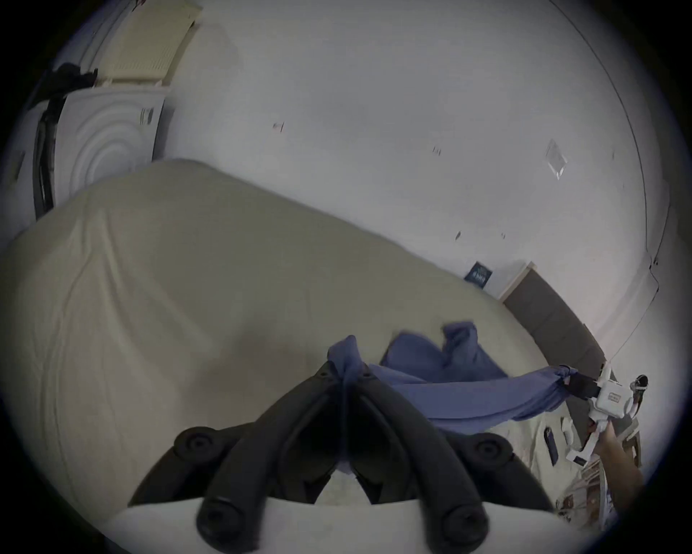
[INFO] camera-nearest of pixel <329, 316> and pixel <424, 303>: Pixel <329, 316>
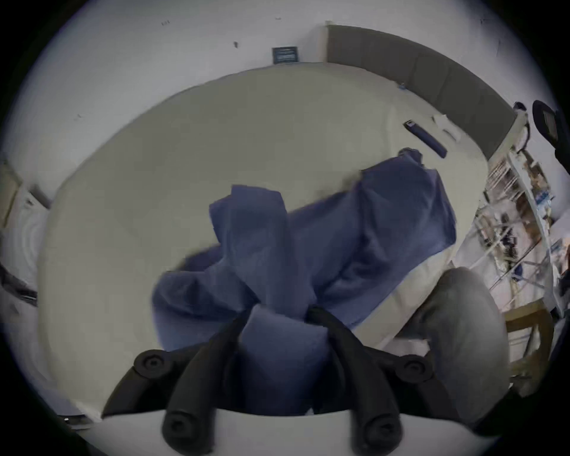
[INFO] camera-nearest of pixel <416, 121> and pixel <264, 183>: Pixel <264, 183>
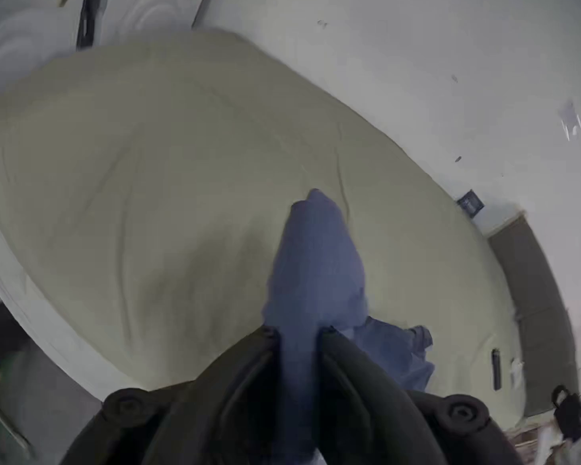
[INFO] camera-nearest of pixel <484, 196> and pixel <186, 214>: Pixel <186, 214>
